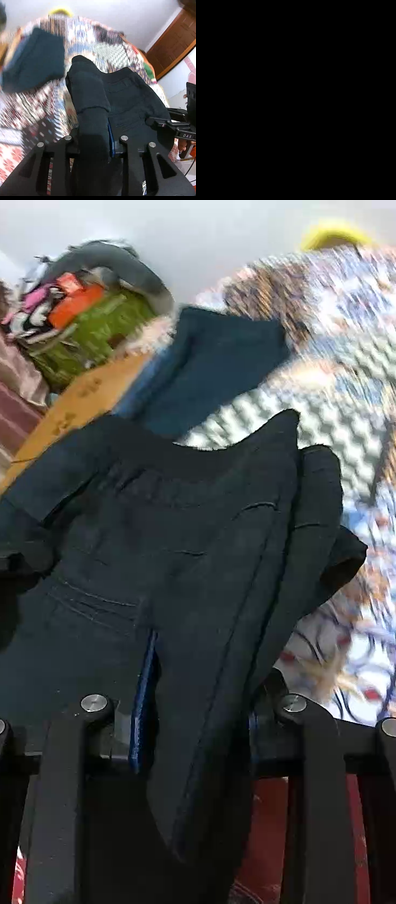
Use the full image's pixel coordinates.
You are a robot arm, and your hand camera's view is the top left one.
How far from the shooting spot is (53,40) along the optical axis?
343 mm

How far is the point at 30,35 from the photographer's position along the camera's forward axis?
0.262 metres

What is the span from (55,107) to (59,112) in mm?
17

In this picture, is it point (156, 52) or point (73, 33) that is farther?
point (156, 52)

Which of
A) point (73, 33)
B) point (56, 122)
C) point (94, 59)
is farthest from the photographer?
point (73, 33)

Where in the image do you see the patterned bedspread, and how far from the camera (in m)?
[39, 108], 0.202 m

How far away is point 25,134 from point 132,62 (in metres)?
0.595

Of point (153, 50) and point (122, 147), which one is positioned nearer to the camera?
point (122, 147)

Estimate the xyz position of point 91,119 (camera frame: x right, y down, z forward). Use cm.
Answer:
(-0.6, 2.1, 8.8)

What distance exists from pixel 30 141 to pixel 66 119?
0.389 feet

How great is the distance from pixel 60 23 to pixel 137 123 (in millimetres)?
679

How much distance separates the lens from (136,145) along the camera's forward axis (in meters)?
0.066

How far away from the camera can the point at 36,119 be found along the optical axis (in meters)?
0.184

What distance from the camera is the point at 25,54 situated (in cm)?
25.6

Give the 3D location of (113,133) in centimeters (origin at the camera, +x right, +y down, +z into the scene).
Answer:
(1.5, 3.4, 8.5)

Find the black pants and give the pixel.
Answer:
(126,99)

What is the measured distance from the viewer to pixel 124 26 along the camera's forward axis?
1.303m

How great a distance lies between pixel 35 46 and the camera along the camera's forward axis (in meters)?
0.282

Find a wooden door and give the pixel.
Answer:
(179,39)

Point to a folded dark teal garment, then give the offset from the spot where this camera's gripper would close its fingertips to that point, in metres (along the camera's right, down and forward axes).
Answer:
(36,63), offset (-0.233, -0.164, 0.147)

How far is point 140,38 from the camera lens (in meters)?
1.636
